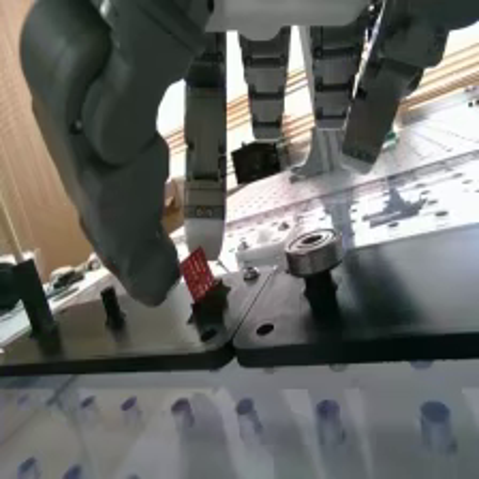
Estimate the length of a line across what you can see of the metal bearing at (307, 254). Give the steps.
Physical size ≈ 2.1 cm
Edge pixels: (287, 259), (340, 246)
Size in pixels = √((340 - 287)² + (259 - 246)²) = 55 px
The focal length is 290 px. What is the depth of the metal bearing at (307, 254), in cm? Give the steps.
Distance = focal length · physical size / size in pixels = 290 · 2.1 / 55 = 11.1 cm
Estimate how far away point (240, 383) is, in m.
0.10
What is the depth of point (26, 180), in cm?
245.1
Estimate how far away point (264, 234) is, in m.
0.23
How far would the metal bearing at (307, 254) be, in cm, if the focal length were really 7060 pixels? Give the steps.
Distance = focal length · physical size / size in pixels = 7060 · 2.1 / 55 = 269.6 cm
